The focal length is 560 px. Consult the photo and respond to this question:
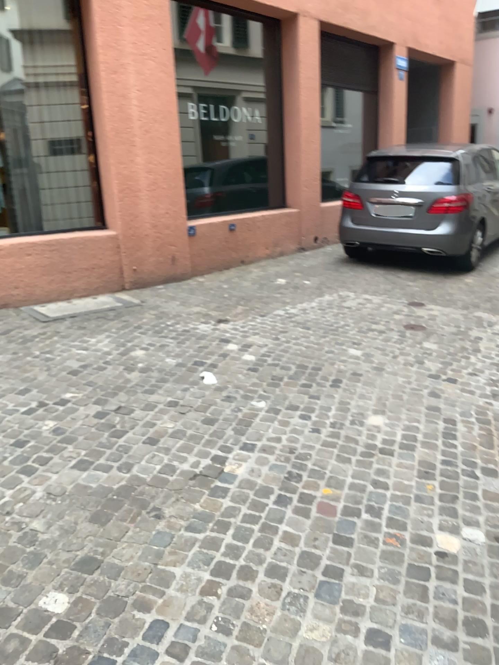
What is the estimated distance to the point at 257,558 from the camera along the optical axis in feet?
7.26

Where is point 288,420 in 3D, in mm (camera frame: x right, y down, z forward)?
(240, 573, 3340)

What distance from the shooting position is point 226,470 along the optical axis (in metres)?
2.81

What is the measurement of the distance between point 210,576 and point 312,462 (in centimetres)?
96

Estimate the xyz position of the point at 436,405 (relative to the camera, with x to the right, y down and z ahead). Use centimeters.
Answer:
(122, 52, 362)

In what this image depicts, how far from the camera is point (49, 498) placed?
2.51 metres

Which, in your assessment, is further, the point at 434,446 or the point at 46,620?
the point at 434,446

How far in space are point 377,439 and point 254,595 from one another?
1.37m

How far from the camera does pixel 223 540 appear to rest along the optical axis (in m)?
2.31

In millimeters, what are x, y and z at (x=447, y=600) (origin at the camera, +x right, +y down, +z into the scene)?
(736, 1019, 2066)

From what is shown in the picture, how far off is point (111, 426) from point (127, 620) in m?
1.39

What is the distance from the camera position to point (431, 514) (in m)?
2.52

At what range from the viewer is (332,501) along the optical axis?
259 centimetres

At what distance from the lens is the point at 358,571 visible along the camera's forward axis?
2166 mm

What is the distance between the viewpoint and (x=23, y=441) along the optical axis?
2.97 metres

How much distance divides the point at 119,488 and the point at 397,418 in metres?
1.73

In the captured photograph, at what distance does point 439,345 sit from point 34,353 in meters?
3.26

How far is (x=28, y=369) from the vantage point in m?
3.91

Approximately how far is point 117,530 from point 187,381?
1.54 m
